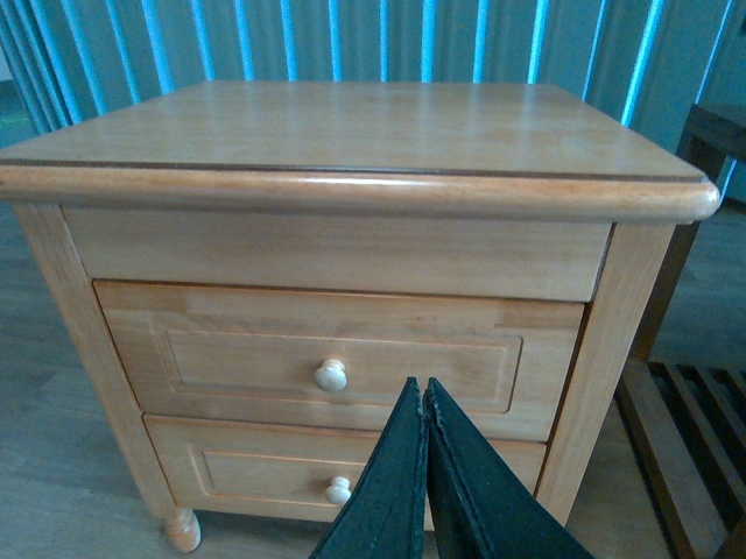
| width across the round drawer knob located at <330, 375> | 23 mm |
| spatial distance the wooden nightstand located at <237, 239> to the round drawer knob located at <330, 375> | 123 mm |
